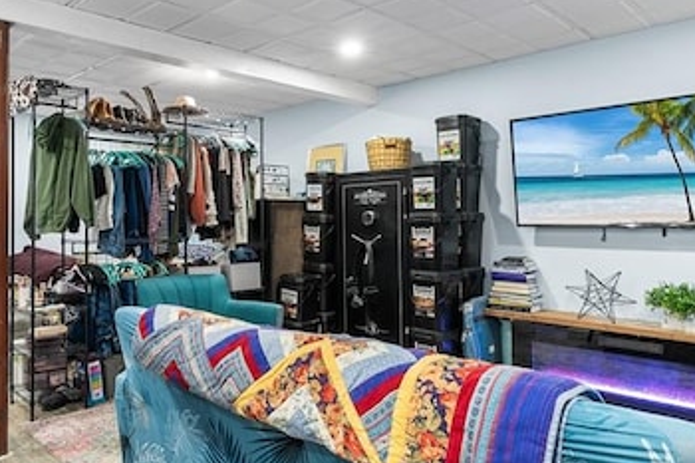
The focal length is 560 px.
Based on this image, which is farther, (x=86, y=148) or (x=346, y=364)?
(x=86, y=148)

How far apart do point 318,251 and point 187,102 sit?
76.3 inches

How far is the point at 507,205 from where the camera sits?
511 cm

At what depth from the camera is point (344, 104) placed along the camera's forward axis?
612 centimetres

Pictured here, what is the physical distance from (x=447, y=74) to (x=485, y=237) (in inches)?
60.1

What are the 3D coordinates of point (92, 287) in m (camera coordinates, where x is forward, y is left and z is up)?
(3.70, 1.82, -0.40)

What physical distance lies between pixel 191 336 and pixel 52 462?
1862 millimetres

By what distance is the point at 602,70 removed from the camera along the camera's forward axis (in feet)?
15.3

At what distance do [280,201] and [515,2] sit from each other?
8.89 ft

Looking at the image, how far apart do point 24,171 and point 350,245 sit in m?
4.00

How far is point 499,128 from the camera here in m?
5.14

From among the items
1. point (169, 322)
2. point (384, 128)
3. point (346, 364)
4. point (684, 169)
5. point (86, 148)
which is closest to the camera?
point (346, 364)

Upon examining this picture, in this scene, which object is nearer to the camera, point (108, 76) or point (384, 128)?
point (108, 76)

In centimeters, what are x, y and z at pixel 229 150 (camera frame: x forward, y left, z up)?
(467, 103, 69)

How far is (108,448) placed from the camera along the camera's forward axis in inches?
116

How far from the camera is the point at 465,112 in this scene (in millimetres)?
5357

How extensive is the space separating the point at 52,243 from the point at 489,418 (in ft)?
21.5

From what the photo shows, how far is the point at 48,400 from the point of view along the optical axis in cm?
353

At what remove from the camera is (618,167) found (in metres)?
4.53

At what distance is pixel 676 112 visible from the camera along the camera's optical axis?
431 centimetres

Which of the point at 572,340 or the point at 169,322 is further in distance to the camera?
the point at 572,340

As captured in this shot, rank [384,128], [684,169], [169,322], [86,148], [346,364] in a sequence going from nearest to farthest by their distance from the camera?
[346,364], [169,322], [86,148], [684,169], [384,128]

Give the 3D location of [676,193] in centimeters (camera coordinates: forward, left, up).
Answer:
(432, -217, 24)
